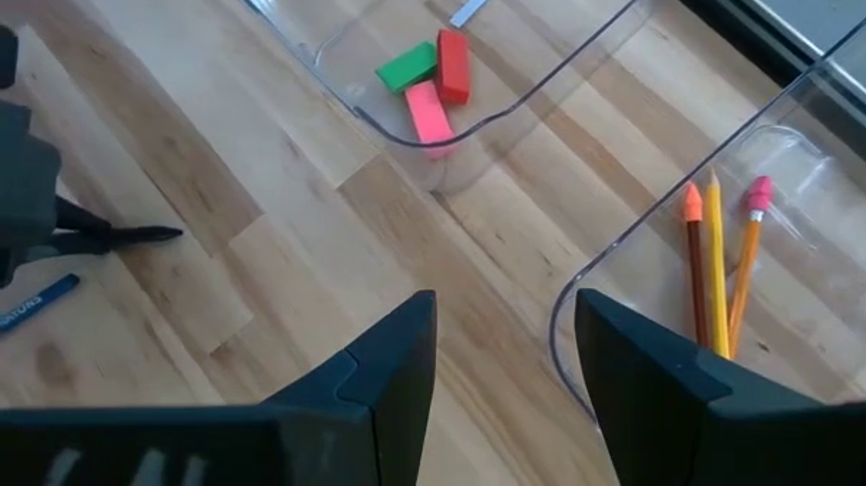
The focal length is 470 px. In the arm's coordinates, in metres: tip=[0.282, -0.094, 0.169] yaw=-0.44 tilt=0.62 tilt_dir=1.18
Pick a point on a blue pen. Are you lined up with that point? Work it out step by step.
Blue pen: at (33, 306)
Going straight down, the gripper lands at: (496, 337)
Error right in the image ≈ -0.288 m
Error up in the image ≈ 0.018 m
Image right, in the arm's axes = (cos(yaw), sin(yaw)) = (cos(-0.44), sin(-0.44)) = (0.905, -0.426)
Image up, in the arm's axes = (-sin(yaw), cos(yaw)) = (0.426, 0.905)
Move = error right × image right + error up × image up = -0.288 × (0.905, -0.426) + 0.018 × (0.426, 0.905) = (-0.253, 0.139) m
New position = tip + move = (0.282, -0.094) + (-0.253, 0.139) = (0.029, 0.045) m
Length of the move = √((-0.253)² + 0.139²) = 0.289 m
Lined up (within 0.02 m)? 0.289 ≥ 0.02, so no
